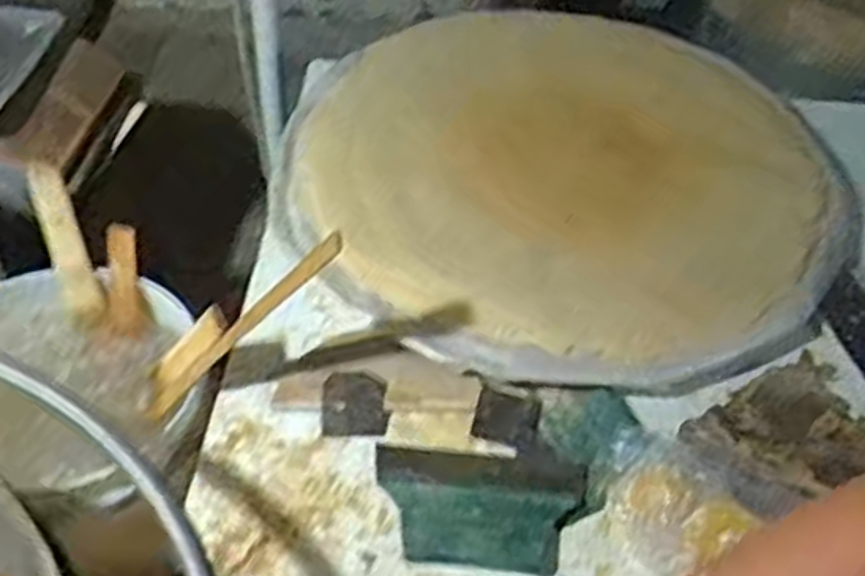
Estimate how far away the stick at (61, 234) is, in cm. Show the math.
Edges: (36, 162), (95, 326)
Real size ~ 18.4 cm
Apparent size = sqrt((95 - 36)**2 + (326 - 162)**2) = 174 px
Focal length ~ 940 px
Depth = focal length * real size / apparent size = 940 * 18.4 / 174 = 99.4 cm
